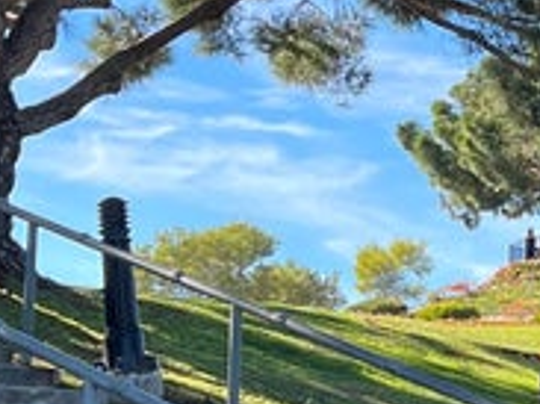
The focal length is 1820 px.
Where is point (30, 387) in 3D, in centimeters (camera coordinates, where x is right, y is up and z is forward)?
(-117, -92, 942)

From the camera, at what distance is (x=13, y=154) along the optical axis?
1483 centimetres

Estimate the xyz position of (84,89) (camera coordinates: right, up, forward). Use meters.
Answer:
(-1.55, 0.95, 15.78)

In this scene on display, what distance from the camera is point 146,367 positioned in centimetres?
996

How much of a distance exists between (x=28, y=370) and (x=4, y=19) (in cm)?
584

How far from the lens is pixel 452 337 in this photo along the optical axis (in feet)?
80.8

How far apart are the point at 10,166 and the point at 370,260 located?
4543 cm

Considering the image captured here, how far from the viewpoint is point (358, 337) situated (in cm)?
2137

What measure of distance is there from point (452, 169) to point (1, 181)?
32.8 meters

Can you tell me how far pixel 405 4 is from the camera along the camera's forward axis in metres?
15.0

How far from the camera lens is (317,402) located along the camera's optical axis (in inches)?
515

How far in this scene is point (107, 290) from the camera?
32.2 ft

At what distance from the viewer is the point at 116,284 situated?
9.76 metres

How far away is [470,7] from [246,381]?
3.47 meters

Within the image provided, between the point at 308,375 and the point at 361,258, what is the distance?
149 ft

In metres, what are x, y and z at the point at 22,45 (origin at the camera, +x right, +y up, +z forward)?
(-1.97, 1.26, 15.12)

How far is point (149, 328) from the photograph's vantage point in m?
16.2
